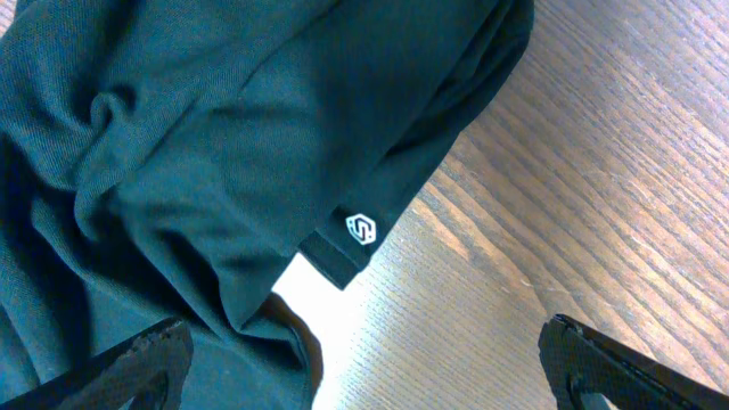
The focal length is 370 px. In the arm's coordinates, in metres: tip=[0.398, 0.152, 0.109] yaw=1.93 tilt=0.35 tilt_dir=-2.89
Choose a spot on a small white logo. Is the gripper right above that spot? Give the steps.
Small white logo: pixel (360, 226)
Spot straight below the gripper: (358, 245)
Offset right in the picture: about 0.002 m
Offset up in the picture: about 0.010 m
Picture right, in the arm's axes = (cos(yaw), sin(yaw)) = (cos(1.93), sin(1.93)) = (-0.352, 0.936)
Picture up, in the arm's axes = (-sin(yaw), cos(yaw)) = (-0.936, -0.352)
Move = offset right * picture right + offset up * picture up = 0.002 * (-0.352, 0.936) + 0.010 * (-0.936, -0.352) = (-0.010, -0.002) m
Goal = tip + move = (0.398, 0.152) + (-0.010, -0.002) = (0.388, 0.150) m
Length of the move = sqrt((-0.010)^2 + (-0.002)^2) = 0.010 m
Lined up (within 0.02 m)? 0.010 < 0.02, so yes
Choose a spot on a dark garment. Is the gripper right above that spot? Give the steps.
Dark garment: pixel (219, 124)
Spot straight below the gripper: (358, 245)
Offset right in the picture: about -0.068 m
Offset up in the picture: about 0.063 m
Picture right, in the arm's axes = (cos(yaw), sin(yaw)) = (cos(1.93), sin(1.93)) = (-0.352, 0.936)
Picture up, in the arm's axes = (-sin(yaw), cos(yaw)) = (-0.936, -0.352)
Move = offset right * picture right + offset up * picture up = -0.068 * (-0.352, 0.936) + 0.063 * (-0.936, -0.352) = (-0.035, -0.086) m
Goal = tip + move = (0.398, 0.152) + (-0.035, -0.086) = (0.363, 0.066) m
Length of the move = sqrt((-0.035)^2 + (-0.086)^2) = 0.093 m
Lined up (within 0.02 m)? 0.093 >= 0.02, so no
